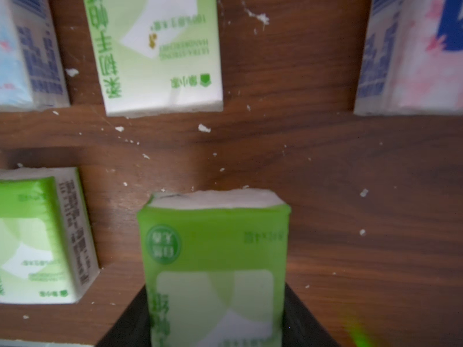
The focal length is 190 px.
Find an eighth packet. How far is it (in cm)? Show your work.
Location: (215, 240)
Edges: (144, 267), (286, 267)
Apparent span = 286 - 144 = 142 px
Real span ≈ 5.1 cm
Depth = focal length · real span / apparent span = 190 · 5.1 / 142 = 6.8 cm
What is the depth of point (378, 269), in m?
0.12
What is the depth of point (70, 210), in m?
0.12
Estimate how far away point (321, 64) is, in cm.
10.3
